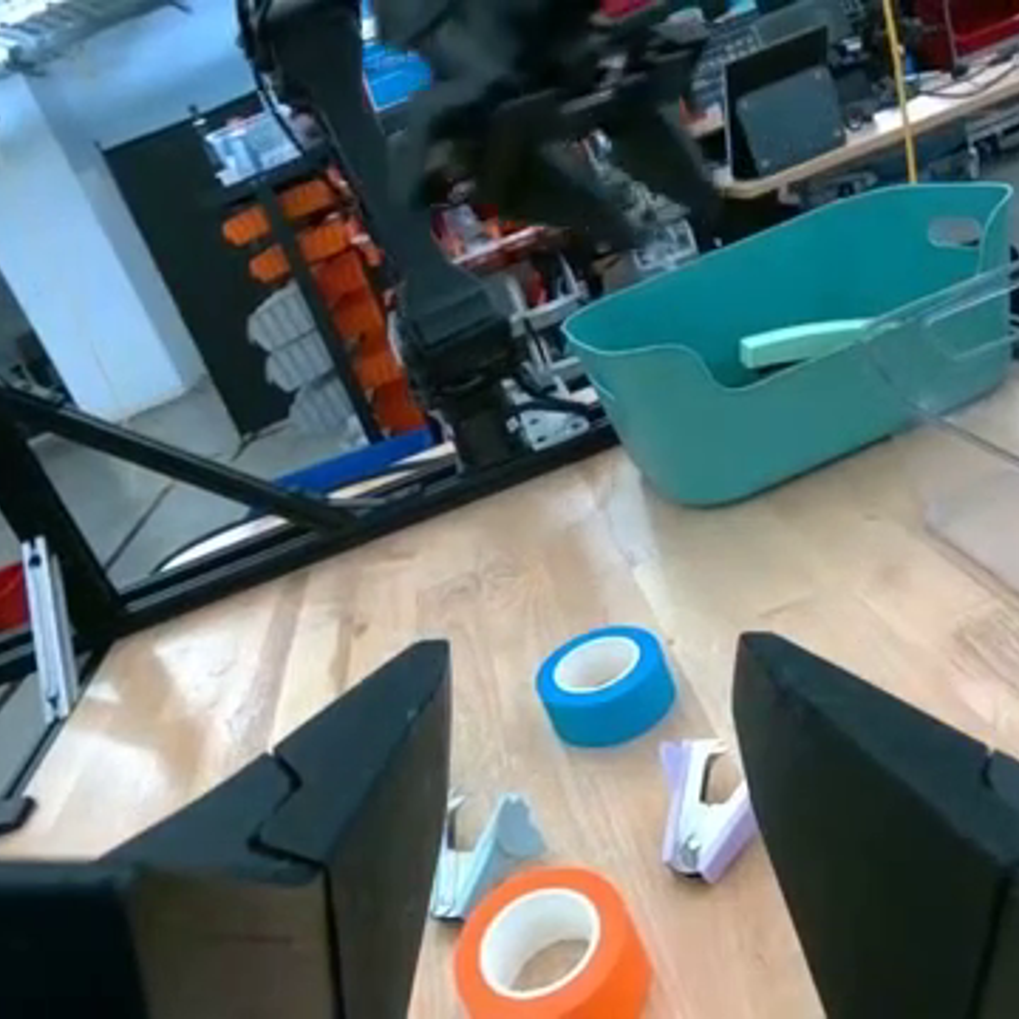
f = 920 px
Question: Grasp planning: width of the blue tape roll?
Answer: 2.3 inches.

Question: Calculate the distance from the orange tape @ (x=559, y=904) to the blue tape roll @ (x=601, y=680).
Answer: 5.8 inches.

Question: Which of the orange tape and the blue tape roll is the camera farther from?
Answer: The blue tape roll.

